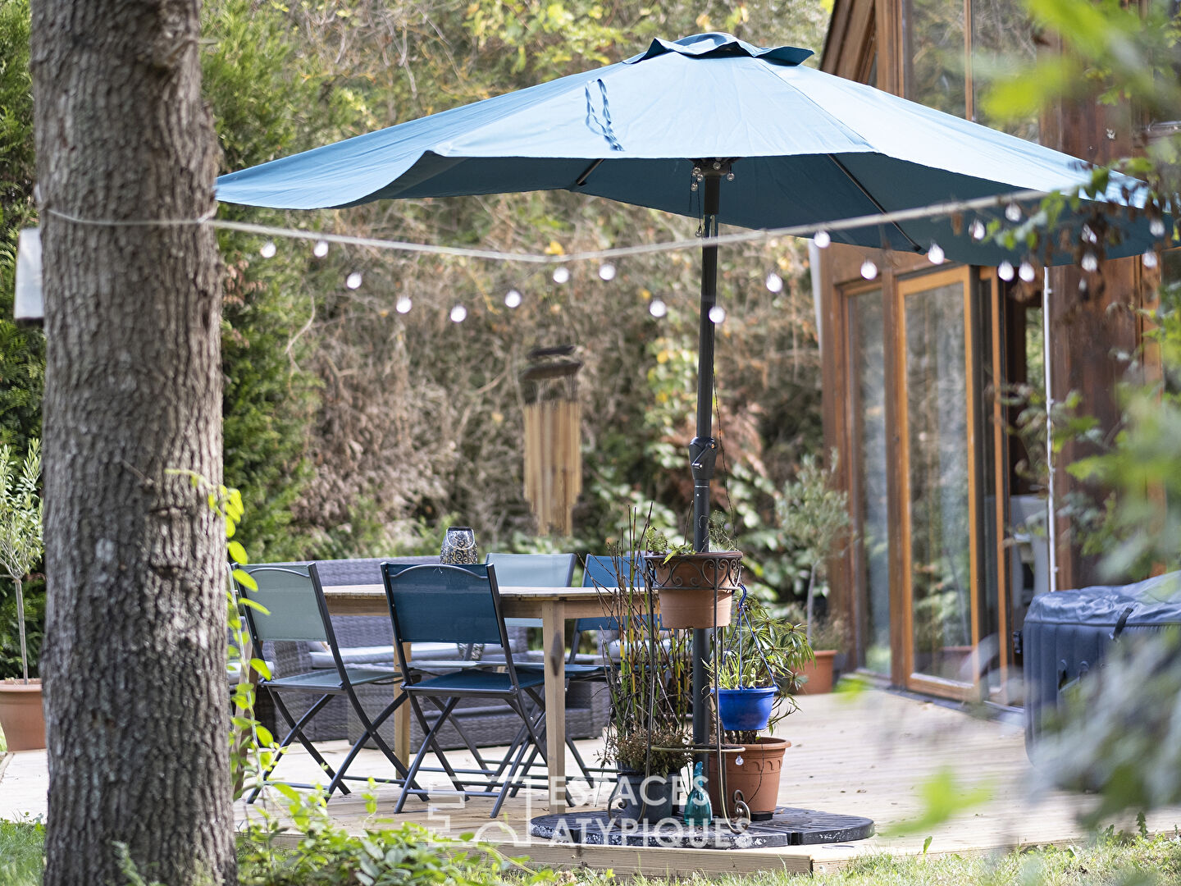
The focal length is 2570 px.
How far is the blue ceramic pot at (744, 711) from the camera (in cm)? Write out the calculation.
Endpoints: (718, 706), (772, 706)
True size ≈ 16.2 cm
Size in the image = 772 - 718 = 54 px
Distance = focal length × true size / size in the image = 2570 × 16.2 / 54 = 771.0 cm
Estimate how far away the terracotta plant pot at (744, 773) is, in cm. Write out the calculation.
Endpoints: (761, 736), (760, 819)
True size ≈ 24.6 cm
Size in the image = √((761 - 760)² + (819 - 736)²) = 83 px
Distance = focal length × true size / size in the image = 2570 × 24.6 / 83 = 761.7 cm
